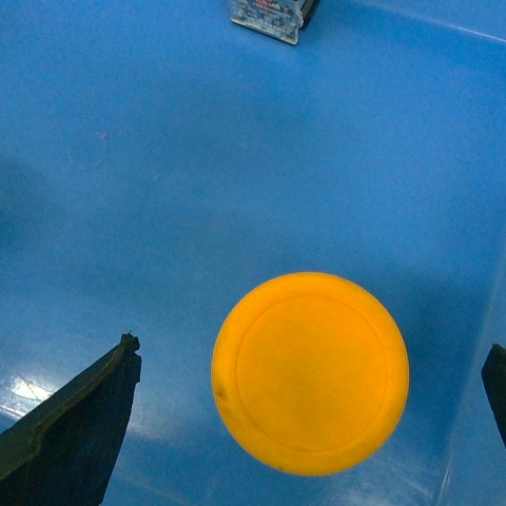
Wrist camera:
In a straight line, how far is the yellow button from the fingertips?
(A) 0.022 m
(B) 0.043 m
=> A
